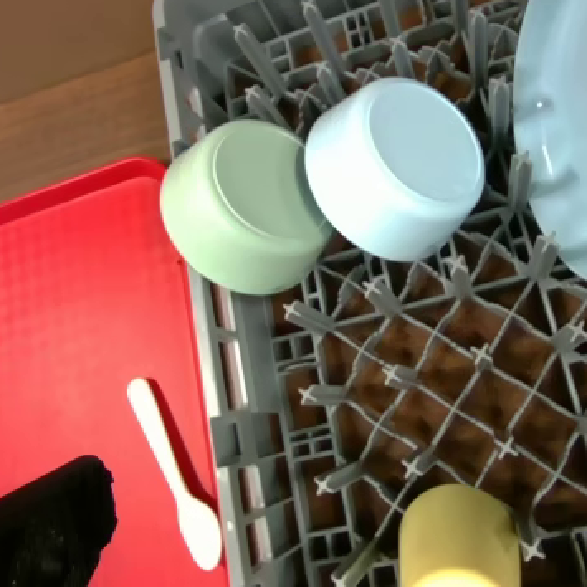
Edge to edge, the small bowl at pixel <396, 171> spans 4.0 inches.
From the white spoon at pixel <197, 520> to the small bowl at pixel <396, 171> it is 11.6 inches.
